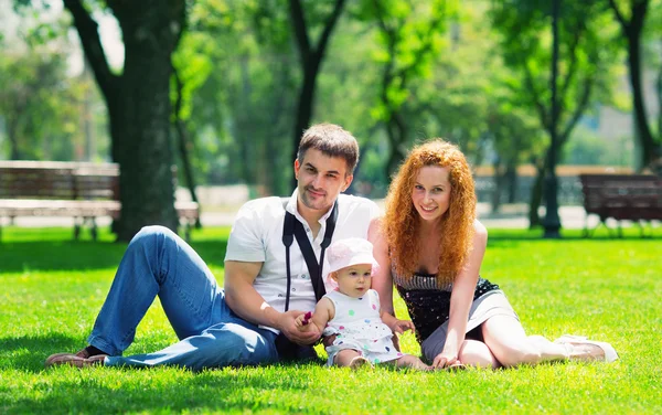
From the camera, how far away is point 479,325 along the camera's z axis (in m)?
5.65

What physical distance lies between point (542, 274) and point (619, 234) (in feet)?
29.1

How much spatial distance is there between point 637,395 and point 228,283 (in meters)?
2.25

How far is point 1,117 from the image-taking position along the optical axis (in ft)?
163

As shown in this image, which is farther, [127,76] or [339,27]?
[339,27]

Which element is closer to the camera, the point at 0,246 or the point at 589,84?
the point at 0,246

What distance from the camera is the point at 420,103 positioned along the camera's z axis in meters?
43.3

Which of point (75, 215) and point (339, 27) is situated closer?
point (75, 215)

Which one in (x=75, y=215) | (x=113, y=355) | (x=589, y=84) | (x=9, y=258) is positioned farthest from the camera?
(x=589, y=84)

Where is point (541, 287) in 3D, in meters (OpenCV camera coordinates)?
(2.17, 0.82, 9.89)

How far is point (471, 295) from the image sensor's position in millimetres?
5422

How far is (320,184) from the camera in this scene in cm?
525

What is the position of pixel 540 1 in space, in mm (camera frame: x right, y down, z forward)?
(5619, -5530, 25797)

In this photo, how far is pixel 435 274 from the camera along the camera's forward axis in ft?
18.5

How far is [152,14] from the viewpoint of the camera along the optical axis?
15219mm

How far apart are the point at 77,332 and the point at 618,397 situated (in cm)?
402

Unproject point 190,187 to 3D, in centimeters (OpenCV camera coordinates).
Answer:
(-415, -60, 2834)

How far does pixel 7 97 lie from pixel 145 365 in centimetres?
4231

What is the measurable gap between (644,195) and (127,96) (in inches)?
413

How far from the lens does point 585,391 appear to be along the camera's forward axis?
475 cm

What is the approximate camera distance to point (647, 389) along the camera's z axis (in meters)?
4.86

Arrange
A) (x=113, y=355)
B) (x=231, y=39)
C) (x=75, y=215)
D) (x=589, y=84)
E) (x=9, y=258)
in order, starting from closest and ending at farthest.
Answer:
1. (x=113, y=355)
2. (x=9, y=258)
3. (x=75, y=215)
4. (x=589, y=84)
5. (x=231, y=39)

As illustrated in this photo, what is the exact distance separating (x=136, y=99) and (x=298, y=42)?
24.8 ft
